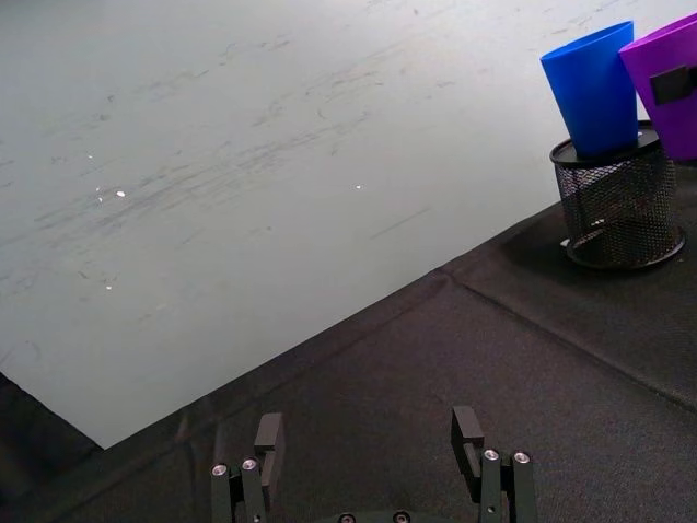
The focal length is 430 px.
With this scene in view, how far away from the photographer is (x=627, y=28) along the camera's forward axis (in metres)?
0.295

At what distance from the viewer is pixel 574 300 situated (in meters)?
0.347

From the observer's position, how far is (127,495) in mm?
348

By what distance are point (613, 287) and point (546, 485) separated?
0.597 feet

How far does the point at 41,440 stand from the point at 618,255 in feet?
2.442

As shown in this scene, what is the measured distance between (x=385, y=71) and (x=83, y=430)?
743mm

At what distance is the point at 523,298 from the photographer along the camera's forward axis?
0.372 metres

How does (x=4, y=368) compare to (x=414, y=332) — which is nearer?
(x=414, y=332)

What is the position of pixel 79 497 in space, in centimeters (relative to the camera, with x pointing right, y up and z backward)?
(-22.9, -20.0, -36.7)

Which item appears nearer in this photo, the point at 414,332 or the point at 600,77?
the point at 600,77

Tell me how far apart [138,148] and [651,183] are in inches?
23.26

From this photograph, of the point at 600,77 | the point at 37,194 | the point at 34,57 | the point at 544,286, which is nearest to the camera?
the point at 600,77

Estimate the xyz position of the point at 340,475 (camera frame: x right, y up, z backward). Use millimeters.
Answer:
(-5, -143, -288)

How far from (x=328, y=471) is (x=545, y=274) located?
0.251 meters

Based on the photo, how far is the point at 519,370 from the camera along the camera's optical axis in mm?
307

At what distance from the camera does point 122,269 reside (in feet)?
2.083

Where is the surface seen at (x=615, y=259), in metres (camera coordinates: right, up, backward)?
(0.218, 0.001, -0.348)

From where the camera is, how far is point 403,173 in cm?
71.5

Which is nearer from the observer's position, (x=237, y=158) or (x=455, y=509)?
(x=455, y=509)

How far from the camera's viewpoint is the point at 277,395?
387 mm

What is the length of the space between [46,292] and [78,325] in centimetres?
6.5

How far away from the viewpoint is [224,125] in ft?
2.007

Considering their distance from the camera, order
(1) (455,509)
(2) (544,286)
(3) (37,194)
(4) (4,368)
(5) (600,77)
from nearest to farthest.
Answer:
(1) (455,509)
(5) (600,77)
(2) (544,286)
(3) (37,194)
(4) (4,368)
